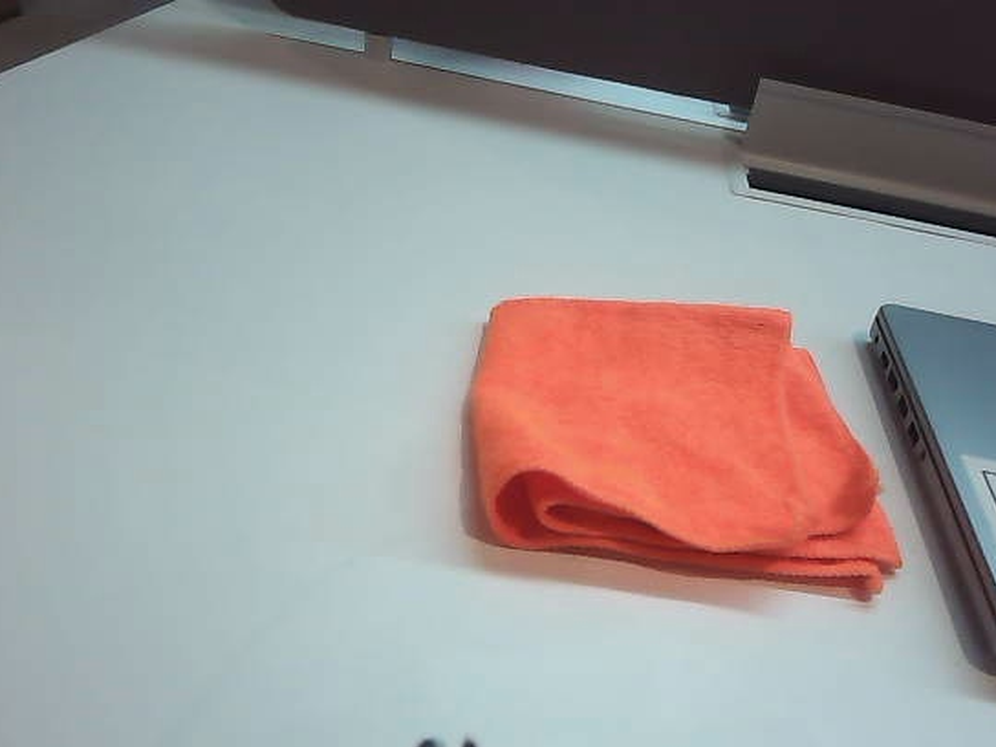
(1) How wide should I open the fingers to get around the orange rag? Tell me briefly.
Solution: Looks like 16.1 cm.
